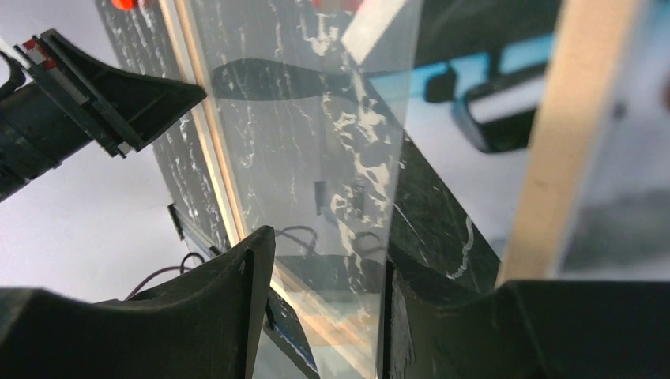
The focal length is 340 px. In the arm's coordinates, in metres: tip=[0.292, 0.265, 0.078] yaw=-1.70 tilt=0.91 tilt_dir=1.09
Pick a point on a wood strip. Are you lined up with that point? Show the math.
Wood strip: pixel (596, 21)
Going straight down, the gripper lands at: (410, 182)
Gap right in the image ≈ 0.060 m
Gap up in the image ≈ 0.086 m
Image right, in the arm's axes = (cos(yaw), sin(yaw)) = (cos(-1.70), sin(-1.70)) = (-0.129, -0.992)
Image up, in the arm's axes = (-sin(yaw), cos(yaw)) = (0.992, -0.129)
Move = gap right × image right + gap up × image up = 0.060 × (-0.129, -0.992) + 0.086 × (0.992, -0.129) = (0.078, -0.071) m
Goal = tip + move = (0.292, 0.265) + (0.078, -0.071) = (0.370, 0.194) m
Distance to move = √(0.078² + (-0.071)²) = 0.105 m
Lined up (within 0.02 m)? 0.105 ≥ 0.02, so no
